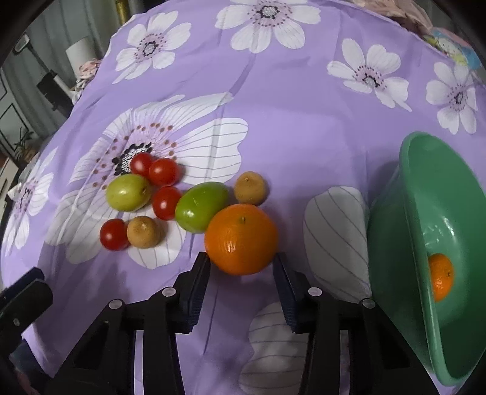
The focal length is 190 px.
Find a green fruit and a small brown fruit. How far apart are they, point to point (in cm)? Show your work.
Green fruit: at (201, 206), depth ≈ 12.2 cm
Small brown fruit: at (251, 188), depth ≈ 13.7 cm
Offset across the image ≈ 3.6 cm
Depth offset = 13.7 - 12.2 = 1.5 cm
Total distance = sqrt(offset across the image^2 + depth offset^2) = sqrt(3.6^2 + 1.5^2) = 3.9 cm
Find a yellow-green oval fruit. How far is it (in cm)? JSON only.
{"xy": [129, 192], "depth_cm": 13.5}
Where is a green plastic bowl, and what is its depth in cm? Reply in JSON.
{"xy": [395, 243], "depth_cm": 6.9}
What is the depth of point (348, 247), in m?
0.102
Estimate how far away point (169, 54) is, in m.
0.326
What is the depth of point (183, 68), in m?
0.311
